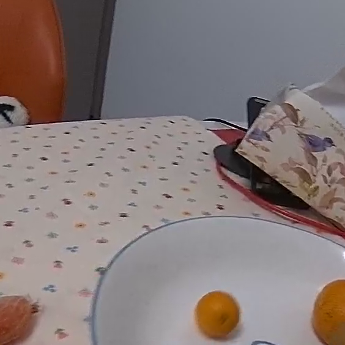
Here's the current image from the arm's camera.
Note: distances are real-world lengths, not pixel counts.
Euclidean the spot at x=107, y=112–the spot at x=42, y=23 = 47.4 inches
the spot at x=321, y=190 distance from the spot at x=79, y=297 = 9.0 inches
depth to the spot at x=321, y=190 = 15.0 inches
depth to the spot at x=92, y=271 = 11.1 inches
